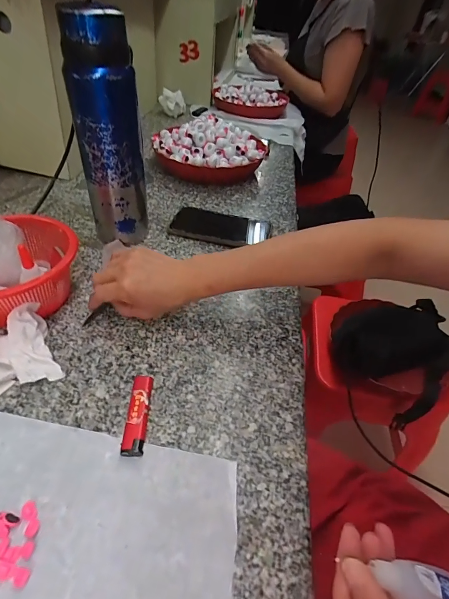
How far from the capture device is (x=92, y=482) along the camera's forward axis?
0.875 ft

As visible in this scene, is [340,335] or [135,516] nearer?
[135,516]

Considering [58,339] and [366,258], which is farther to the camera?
[58,339]

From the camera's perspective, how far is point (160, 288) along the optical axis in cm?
35.4

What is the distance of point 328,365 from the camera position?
658 mm

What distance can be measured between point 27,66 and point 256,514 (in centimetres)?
69.5

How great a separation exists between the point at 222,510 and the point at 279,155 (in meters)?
0.803

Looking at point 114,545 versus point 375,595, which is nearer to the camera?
point 375,595

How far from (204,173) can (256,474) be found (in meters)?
0.547

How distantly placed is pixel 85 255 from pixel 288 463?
0.385 meters

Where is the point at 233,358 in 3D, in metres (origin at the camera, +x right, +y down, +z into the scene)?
(0.010, 0.066, 0.371)

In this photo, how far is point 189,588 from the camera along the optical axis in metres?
0.226

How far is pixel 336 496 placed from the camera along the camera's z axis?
369 millimetres

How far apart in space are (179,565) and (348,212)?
110.7 cm

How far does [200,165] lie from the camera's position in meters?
0.634

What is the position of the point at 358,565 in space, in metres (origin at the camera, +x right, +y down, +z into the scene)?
(0.091, 0.180, 0.223)

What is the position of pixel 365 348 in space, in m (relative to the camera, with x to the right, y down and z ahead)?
(0.273, 0.095, 0.636)

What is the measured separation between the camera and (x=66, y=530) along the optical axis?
244 millimetres

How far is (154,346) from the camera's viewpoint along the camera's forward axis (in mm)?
373

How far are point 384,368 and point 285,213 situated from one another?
0.357 m

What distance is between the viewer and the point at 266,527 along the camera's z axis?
25.6cm

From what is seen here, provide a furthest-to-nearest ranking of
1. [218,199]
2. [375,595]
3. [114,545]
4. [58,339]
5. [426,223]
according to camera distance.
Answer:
[218,199]
[58,339]
[426,223]
[114,545]
[375,595]

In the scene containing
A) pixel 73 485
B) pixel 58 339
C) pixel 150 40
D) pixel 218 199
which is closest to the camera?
pixel 73 485
